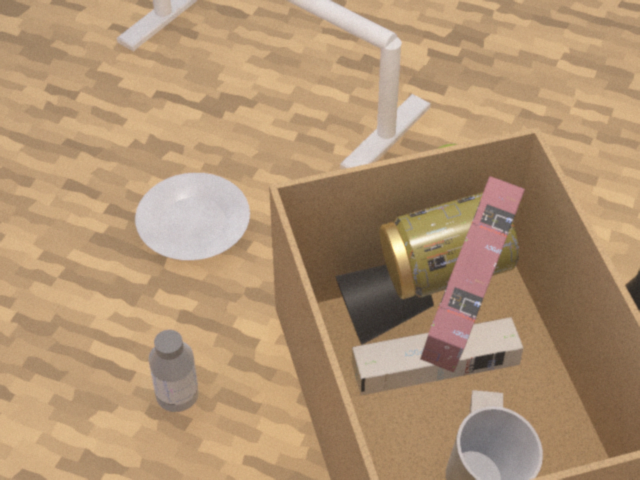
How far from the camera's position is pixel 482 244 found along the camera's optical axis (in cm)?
121.1

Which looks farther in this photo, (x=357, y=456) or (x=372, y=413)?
(x=372, y=413)

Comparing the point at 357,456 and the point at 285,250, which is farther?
the point at 285,250

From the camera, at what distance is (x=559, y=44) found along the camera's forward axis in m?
1.773

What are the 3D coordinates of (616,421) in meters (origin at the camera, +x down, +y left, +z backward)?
(0.188, -0.307, -1.313)

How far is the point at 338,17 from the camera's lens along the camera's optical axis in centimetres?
154.8

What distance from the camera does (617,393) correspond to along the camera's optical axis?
1294 millimetres

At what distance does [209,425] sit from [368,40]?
502mm

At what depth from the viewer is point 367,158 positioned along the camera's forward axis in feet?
5.321

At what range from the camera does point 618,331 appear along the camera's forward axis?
4.118 ft

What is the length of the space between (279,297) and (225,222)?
0.576ft

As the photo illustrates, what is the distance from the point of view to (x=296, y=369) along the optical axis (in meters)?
1.422

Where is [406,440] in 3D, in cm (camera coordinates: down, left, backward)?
(21.7, -9.4, -137.3)

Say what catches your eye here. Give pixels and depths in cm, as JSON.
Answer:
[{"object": "plate", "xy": [192, 216], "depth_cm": 157.2}]

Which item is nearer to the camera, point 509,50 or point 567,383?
point 567,383

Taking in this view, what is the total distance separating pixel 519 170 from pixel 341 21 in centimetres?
30.7

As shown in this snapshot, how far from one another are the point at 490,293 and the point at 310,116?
365 millimetres

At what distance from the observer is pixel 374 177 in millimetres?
1344
